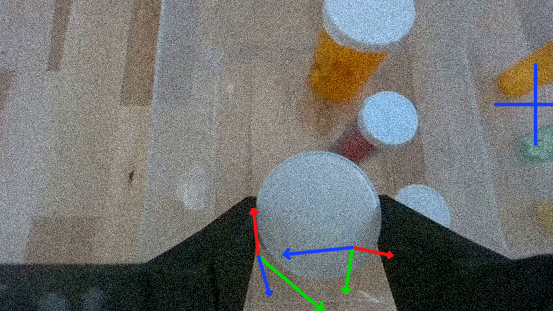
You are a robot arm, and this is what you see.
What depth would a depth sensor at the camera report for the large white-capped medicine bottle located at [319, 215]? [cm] 9.7 cm
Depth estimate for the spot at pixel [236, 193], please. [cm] 17.9 cm
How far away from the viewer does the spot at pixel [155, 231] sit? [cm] 17.0 cm
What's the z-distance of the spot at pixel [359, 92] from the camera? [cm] 19.9 cm
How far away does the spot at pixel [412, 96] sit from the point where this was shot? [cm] 20.3 cm
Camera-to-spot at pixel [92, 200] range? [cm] 17.2 cm
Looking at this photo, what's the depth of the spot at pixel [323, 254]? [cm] 9.4 cm
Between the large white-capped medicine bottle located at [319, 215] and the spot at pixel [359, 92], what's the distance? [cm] 13.0 cm
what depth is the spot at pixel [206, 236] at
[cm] 7.3 cm
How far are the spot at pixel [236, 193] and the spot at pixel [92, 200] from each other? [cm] 8.9 cm
